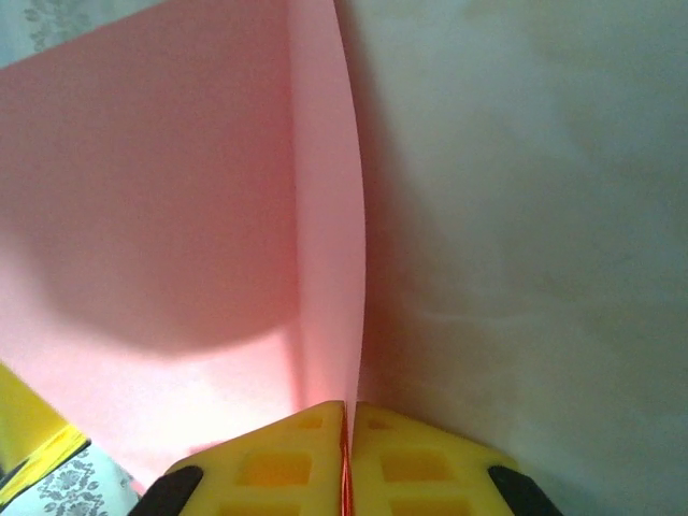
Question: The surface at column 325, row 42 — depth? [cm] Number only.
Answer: 8

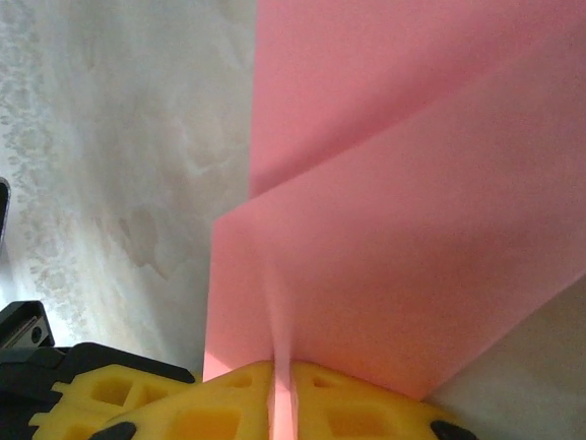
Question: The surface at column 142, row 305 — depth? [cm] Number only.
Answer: 18

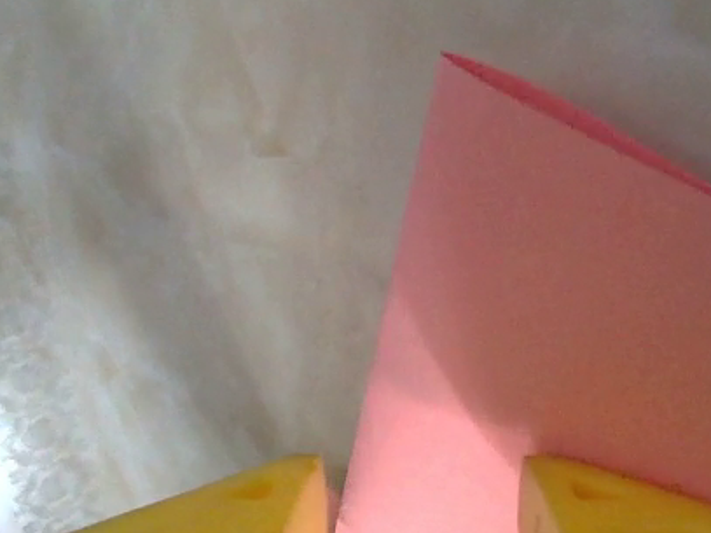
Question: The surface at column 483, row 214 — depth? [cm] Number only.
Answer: 9

